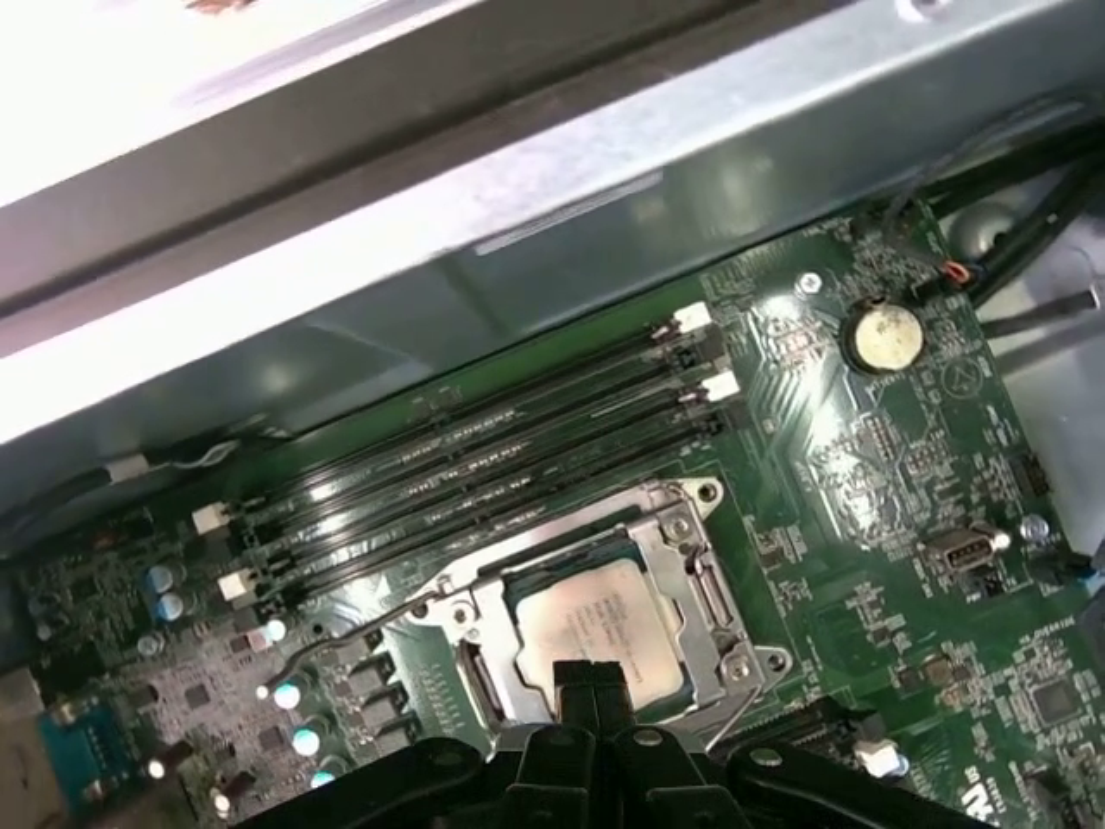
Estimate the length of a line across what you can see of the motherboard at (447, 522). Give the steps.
Actual size ≈ 29.5 cm
Endpoints: (95, 522), (1057, 522)
Apparent size = 1057 − 95 = 962 px
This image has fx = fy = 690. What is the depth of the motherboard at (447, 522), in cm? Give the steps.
Depth = focal length × actual size / apparent size = 690 × 29.5 / 962 = 21.2 cm
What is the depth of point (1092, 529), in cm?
21.9
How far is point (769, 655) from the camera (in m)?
0.206
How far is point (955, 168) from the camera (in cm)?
21.9
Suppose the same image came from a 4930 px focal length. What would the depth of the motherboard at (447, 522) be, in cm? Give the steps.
Depth = focal length × actual size / apparent size = 4930 × 29.5 / 962 = 151.2 cm
